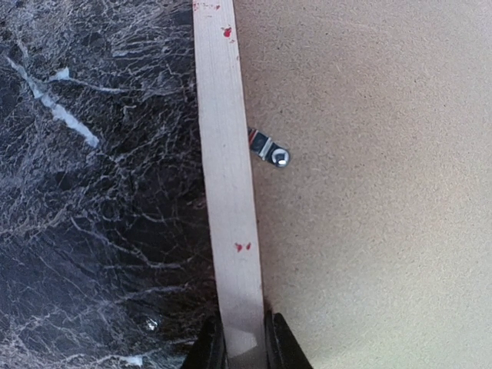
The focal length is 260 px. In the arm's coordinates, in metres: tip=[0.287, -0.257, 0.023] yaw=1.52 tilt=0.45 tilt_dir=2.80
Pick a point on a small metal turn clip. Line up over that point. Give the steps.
Small metal turn clip: pixel (262, 145)
Spot straight below the gripper: (245, 325)
Gap right in the image ≈ 0.008 m
Gap up in the image ≈ 0.070 m
Image right, in the arm's axes = (cos(yaw), sin(yaw)) = (cos(1.52), sin(1.52)) = (0.051, 0.999)
Image up, in the arm's axes = (-sin(yaw), cos(yaw)) = (-0.999, 0.051)
Move = gap right × image right + gap up × image up = 0.008 × (0.051, 0.999) + 0.070 × (-0.999, 0.051) = (-0.070, 0.012) m
New position = tip + move = (0.287, -0.257) + (-0.070, 0.012) = (0.217, -0.245) m
Length of the move = √((-0.070)² + 0.012²) = 0.071 m
Lined up already (within 0.02 m)? 0.071 ≥ 0.02, so no
